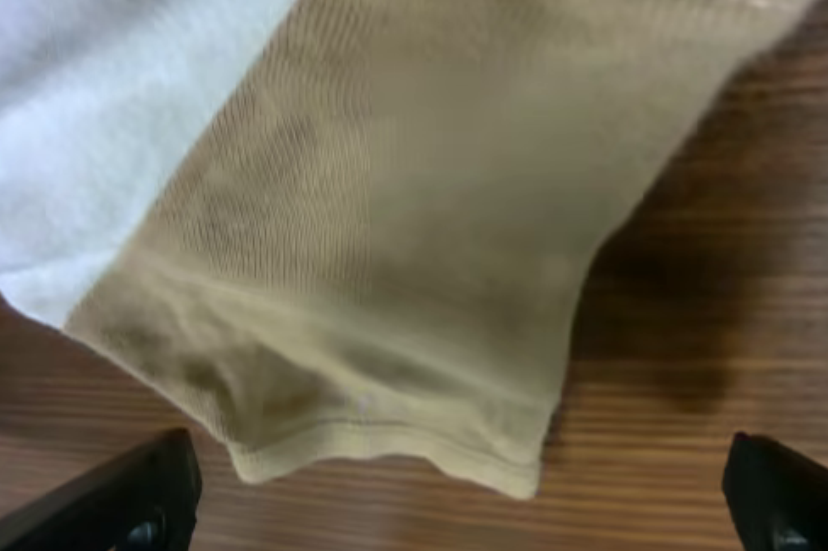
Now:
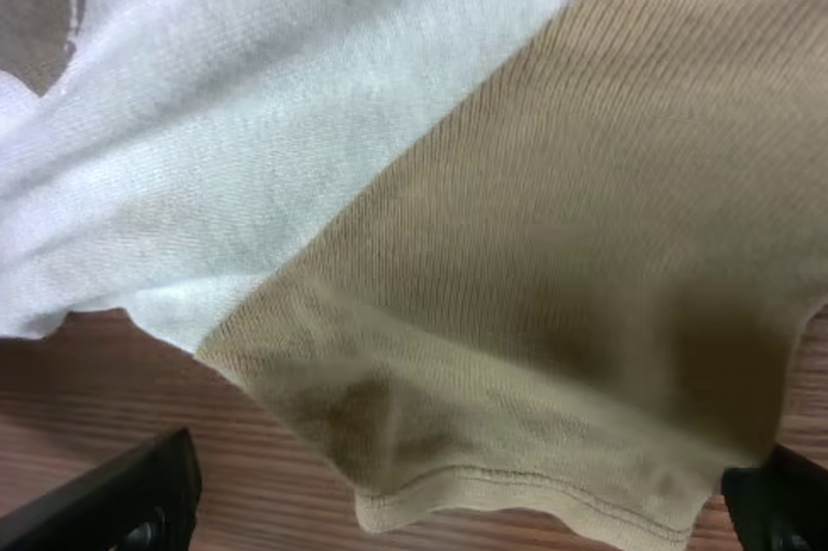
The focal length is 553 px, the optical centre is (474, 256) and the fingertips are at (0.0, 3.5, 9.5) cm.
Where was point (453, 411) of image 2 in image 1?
[316, 371]
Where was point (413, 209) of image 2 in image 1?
[219, 190]
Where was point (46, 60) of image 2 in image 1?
out of view
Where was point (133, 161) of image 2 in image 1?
out of view
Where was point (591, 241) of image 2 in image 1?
[378, 213]
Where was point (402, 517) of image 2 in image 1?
[281, 467]
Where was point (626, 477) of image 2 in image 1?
[476, 422]
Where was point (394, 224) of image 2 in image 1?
[206, 204]
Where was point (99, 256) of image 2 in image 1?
out of view
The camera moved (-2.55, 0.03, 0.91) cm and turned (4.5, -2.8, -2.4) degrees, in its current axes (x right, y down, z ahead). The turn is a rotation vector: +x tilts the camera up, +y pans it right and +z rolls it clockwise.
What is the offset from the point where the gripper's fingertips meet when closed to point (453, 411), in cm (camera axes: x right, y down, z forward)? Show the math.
Same point in image 1: (316, 371)
Lens distortion: small
Without the rotation = (316, 371) rotated by (-4.5, 2.8, 2.4) degrees = (337, 409)
Parallax in x = 337 − 453 = -116 px
Pixels from centre = 337 − 474 = -137 px
Depth = (focal length × move right − pixels from centre × move ahead) / parallax = (553 × (-2.55) − (-137) × 0.91) / (-116) = (-1410.15 − (-124.67)) / (-116) = -1285.48 / (-116) = 11.1 cm
Right of the camera = (x − centre x) × depth / focal length = (453 − 474) × 11.1 / 553 = -0.4 cm
Down from the camera = (y − centre y) × depth / focal length = (411 − 256) × 11.1 / 553 = 3.1 cm
From the fingertips = (right, down, depth) − fingertips = (-0.4, 3.1, 11.1) − (0.0, 3.5, 9.5) = (-0.4, -0.4, 1.6) cm
Between the fingers? no
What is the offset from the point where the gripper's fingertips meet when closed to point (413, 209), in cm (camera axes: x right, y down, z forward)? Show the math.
Same point in image 1: (219, 190)
Lens distortion: small
Without the rotation = (219, 190) rotated by (-4.5, 2.8, 2.4) degrees = (255, 225)
Parallax in x = 255 − 413 = -158 px
Pixels from centre = 255 − 474 = -219 px
Depth = (focal length × move right − pixels from centre × move ahead) / parallax = (553 × (-2.55) − (-219) × 0.91) / (-158) = (-1410.15 − (-199.29)) / (-158) = -1210.86 / (-158) = 7.7 cm
Right of the camera = (x − centre x) × depth / focal length = (413 − 474) × 7.7 / 553 = -0.8 cm
Down from the camera = (y − centre y) × depth / focal length = (209 − 256) × 7.7 / 553 = -0.7 cm
From the fingertips = (right, down, depth) − fingertips = (-0.8, -0.7, 7.7) − (0.0, 3.5, 9.5) = (-0.8, -4.2, -1.8) cm
Between the fingers? no
